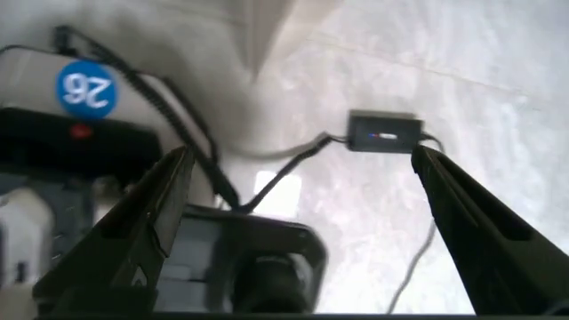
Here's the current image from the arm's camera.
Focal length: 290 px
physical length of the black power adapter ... 8in
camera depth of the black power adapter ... 31in
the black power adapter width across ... 4in
